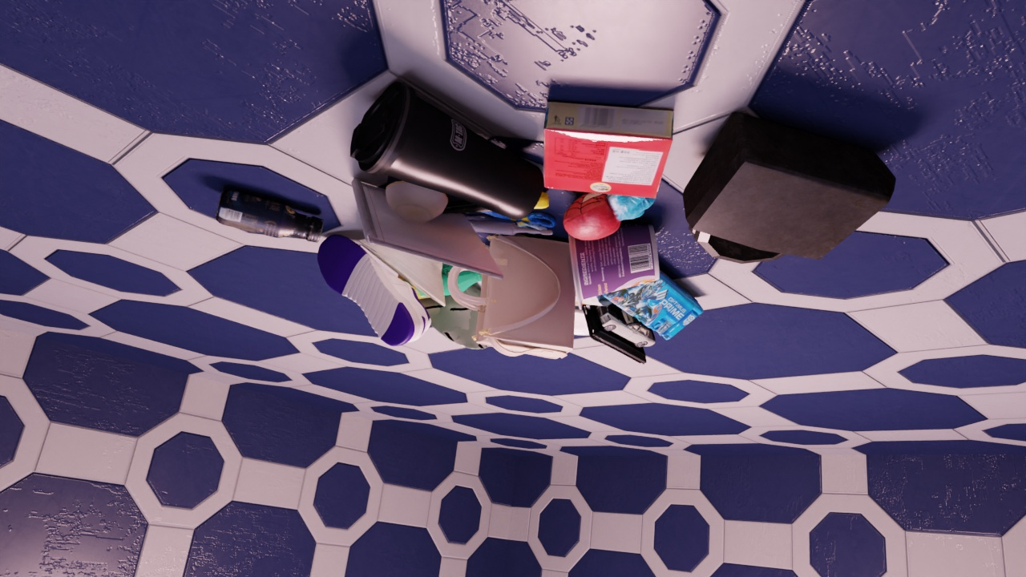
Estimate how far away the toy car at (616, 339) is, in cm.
145.1
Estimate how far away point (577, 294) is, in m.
1.296
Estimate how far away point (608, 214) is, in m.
0.968
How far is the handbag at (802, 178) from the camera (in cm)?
88.1
